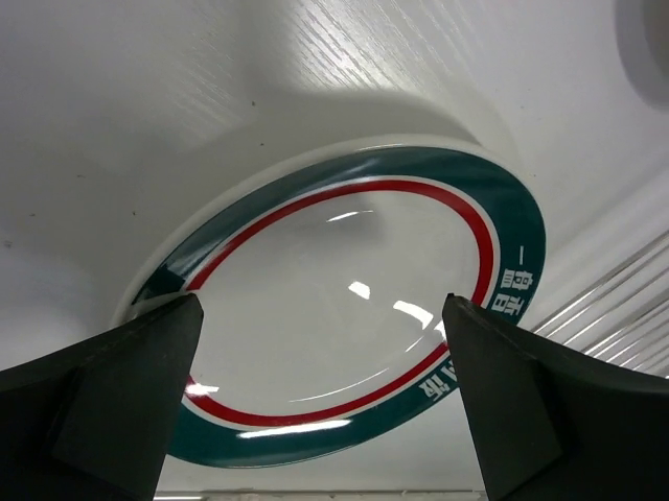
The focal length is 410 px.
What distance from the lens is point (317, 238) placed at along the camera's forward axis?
156 mm

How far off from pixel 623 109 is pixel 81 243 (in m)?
0.223

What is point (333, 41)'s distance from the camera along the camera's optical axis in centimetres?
11.9

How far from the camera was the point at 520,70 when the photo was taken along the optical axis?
148 mm

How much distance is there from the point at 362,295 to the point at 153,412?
10.2 cm

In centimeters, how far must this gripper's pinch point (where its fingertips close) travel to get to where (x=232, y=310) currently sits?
4.0

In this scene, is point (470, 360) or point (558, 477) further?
point (470, 360)

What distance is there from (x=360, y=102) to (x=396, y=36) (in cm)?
2.2

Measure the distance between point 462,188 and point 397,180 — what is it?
1.09 inches

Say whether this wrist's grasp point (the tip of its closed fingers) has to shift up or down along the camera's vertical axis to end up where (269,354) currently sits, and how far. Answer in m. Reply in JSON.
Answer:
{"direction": "down", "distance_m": 0.030}

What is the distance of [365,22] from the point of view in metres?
0.119

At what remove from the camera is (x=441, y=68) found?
0.448ft

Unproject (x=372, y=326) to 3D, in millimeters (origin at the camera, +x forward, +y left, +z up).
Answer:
(204, -17, -38)

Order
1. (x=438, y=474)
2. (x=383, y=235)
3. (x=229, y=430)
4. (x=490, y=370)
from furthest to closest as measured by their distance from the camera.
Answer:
(x=438, y=474), (x=229, y=430), (x=383, y=235), (x=490, y=370)

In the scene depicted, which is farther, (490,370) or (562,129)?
(562,129)

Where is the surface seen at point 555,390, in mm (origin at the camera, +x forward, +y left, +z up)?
(72, -39, -25)

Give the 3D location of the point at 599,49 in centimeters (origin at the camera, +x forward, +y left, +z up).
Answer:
(15.4, -10.0, 7.7)

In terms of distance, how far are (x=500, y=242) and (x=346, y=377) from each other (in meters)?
0.108

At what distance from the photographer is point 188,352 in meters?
0.135

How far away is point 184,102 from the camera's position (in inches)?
4.53

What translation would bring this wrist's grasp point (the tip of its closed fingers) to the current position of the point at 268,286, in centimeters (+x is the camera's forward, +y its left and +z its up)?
(1.5, 2.1, 0.4)

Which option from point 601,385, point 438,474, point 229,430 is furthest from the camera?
point 438,474

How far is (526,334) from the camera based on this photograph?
0.320ft

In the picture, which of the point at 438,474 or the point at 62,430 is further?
the point at 438,474

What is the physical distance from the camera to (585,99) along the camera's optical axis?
0.168 meters

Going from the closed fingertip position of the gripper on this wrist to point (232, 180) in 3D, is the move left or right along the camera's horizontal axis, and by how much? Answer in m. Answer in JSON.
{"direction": "left", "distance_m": 0.028}

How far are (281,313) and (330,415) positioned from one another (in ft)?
0.292
